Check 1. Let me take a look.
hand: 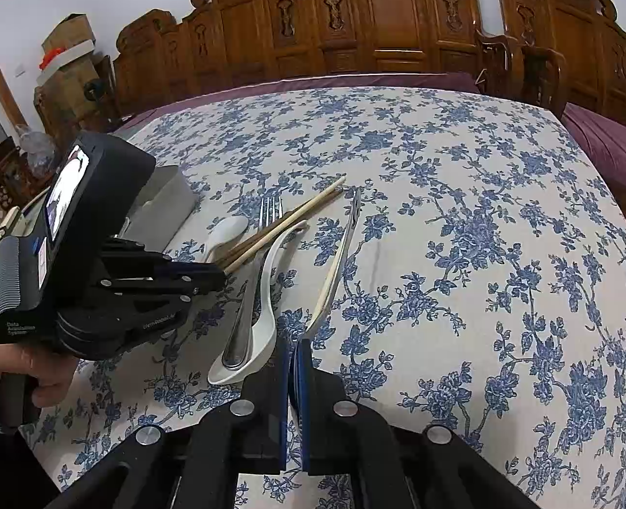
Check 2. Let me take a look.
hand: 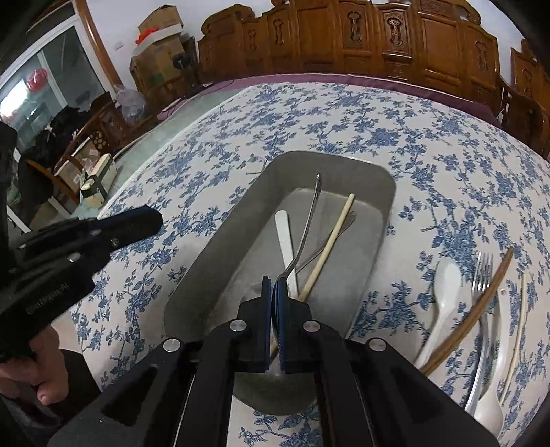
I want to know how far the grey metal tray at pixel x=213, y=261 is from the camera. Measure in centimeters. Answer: About 17.3 cm
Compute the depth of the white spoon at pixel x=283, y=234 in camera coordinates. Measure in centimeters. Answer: About 21.0 cm
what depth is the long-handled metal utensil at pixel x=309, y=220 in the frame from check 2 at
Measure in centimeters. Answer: About 21.3 cm
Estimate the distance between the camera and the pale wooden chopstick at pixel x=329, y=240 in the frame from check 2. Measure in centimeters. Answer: About 19.2 cm
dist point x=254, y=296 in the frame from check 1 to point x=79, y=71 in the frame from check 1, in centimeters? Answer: About 218.9 cm
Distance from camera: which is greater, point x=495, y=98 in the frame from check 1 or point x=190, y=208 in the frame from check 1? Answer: Point x=495, y=98 in the frame from check 1
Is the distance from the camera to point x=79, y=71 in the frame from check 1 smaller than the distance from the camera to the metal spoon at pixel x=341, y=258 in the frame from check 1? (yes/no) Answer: No
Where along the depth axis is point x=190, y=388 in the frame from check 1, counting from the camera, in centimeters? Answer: About 19.3 cm
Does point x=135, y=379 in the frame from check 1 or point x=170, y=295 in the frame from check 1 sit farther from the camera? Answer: Point x=135, y=379 in the frame from check 1
